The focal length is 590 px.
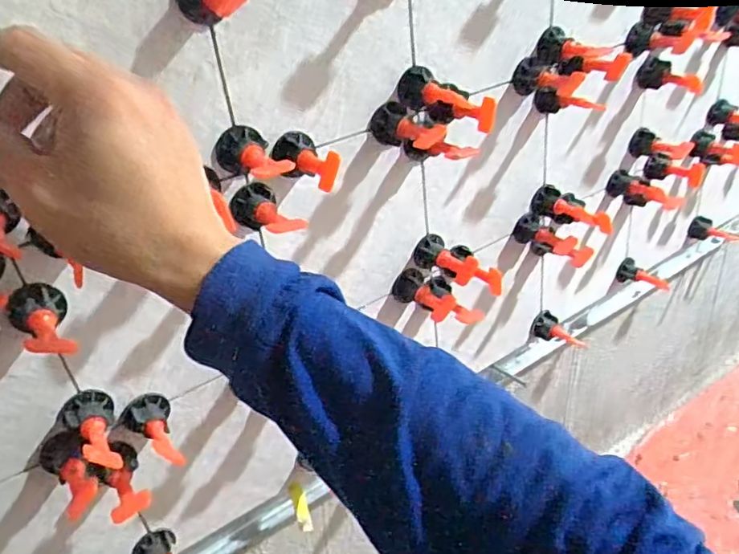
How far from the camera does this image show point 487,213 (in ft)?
1.842

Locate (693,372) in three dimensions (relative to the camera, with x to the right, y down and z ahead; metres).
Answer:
(0.588, 0.173, 1.072)

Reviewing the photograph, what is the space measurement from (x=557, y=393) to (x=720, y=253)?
1.244 ft

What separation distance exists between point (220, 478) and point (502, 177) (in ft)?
1.211

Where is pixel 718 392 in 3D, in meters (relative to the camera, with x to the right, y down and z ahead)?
(0.654, 0.216, 1.107)

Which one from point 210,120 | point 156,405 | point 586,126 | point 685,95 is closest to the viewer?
point 210,120

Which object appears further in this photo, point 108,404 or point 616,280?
point 616,280

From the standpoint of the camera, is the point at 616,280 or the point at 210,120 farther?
the point at 616,280

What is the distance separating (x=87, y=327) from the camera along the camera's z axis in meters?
0.385

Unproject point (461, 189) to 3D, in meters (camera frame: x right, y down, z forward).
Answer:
(0.082, -0.079, 0.528)

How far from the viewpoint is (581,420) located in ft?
2.888

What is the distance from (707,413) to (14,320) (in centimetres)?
108.5

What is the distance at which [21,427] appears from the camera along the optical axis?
15.24 inches

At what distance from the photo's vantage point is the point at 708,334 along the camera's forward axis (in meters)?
1.050

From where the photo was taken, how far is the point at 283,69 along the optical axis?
0.392m

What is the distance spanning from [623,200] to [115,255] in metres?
0.609

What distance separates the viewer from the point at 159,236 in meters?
0.246

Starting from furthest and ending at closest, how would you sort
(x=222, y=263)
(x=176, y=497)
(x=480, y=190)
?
(x=480, y=190) → (x=176, y=497) → (x=222, y=263)

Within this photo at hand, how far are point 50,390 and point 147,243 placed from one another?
20.4 cm

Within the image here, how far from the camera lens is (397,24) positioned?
42.8cm

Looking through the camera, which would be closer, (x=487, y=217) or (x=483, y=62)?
(x=483, y=62)

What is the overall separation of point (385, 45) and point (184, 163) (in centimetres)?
21.8

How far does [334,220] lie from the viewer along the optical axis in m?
0.463
